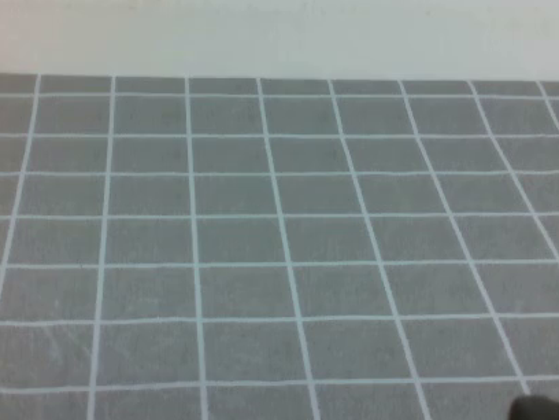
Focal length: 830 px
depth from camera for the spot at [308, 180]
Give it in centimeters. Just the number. 50.7
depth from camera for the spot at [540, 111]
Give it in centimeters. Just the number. 58.7
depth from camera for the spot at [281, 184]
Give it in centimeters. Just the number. 50.2
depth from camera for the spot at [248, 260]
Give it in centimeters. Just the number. 44.7
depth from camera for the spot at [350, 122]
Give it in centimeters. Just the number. 56.0
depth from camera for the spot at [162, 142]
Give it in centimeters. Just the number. 52.5
